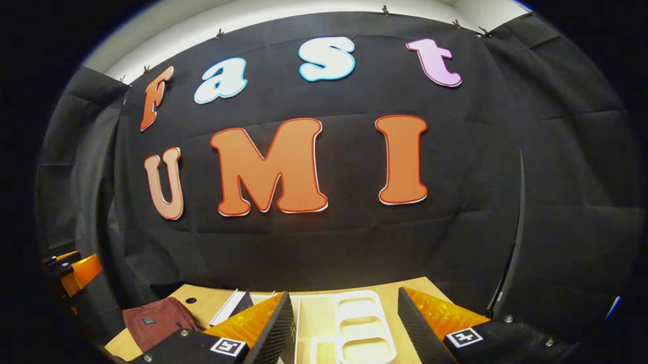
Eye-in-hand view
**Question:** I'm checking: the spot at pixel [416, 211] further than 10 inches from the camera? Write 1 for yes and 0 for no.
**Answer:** 1

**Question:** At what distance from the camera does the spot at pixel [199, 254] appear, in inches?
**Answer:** 27.0 inches

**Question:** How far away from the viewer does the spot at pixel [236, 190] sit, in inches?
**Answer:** 25.1 inches

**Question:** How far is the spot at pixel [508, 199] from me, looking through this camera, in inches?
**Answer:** 22.9 inches

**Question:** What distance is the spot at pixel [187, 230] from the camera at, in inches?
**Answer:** 26.6 inches

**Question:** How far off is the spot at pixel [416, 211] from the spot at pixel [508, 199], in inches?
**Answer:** 16.9 inches

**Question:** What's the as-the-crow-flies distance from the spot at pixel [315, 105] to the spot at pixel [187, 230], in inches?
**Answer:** 27.8 inches

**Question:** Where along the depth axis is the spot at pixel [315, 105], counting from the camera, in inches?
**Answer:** 23.9 inches

